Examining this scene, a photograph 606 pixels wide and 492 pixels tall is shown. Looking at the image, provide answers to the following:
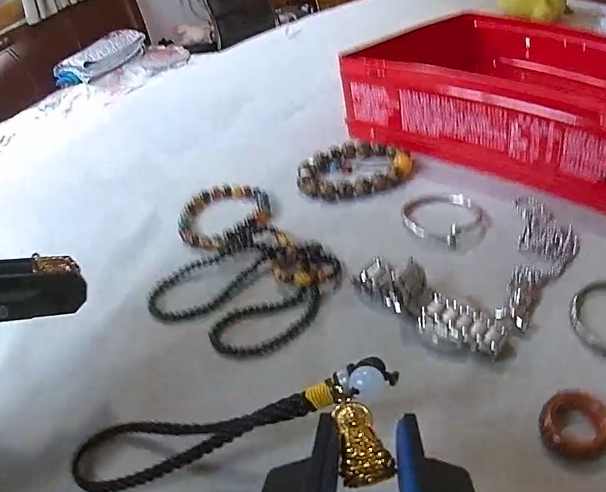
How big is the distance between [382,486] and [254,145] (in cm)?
29.8

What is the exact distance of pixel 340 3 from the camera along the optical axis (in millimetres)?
2498

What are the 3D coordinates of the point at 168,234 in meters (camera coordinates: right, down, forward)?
(-0.089, -0.010, 0.295)

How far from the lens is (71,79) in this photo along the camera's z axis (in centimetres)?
208.8

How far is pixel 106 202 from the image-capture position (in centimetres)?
35.7

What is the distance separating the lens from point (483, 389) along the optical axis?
16.4cm

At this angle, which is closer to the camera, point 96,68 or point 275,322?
point 275,322

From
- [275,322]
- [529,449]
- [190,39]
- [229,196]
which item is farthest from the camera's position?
[190,39]

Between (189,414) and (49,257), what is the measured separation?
9.5 centimetres

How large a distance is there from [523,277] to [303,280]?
109mm

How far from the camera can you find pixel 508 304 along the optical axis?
0.194m

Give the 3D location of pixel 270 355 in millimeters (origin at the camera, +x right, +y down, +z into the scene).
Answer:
(-15, 48, 200)

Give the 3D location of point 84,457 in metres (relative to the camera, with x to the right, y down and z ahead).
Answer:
(-0.102, 0.089, 0.173)

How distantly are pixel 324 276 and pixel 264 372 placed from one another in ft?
0.199

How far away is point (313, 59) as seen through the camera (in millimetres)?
567

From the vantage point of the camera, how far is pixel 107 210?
347mm

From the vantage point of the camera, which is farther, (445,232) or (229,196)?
(229,196)

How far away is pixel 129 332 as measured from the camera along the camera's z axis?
229 millimetres

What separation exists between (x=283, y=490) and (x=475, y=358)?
0.123 meters

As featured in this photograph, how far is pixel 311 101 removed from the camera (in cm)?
43.7

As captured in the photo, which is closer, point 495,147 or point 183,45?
point 495,147

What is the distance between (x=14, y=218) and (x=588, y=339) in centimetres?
48.0

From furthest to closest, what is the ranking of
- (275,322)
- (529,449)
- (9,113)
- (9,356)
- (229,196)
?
(9,113) → (229,196) → (9,356) → (275,322) → (529,449)
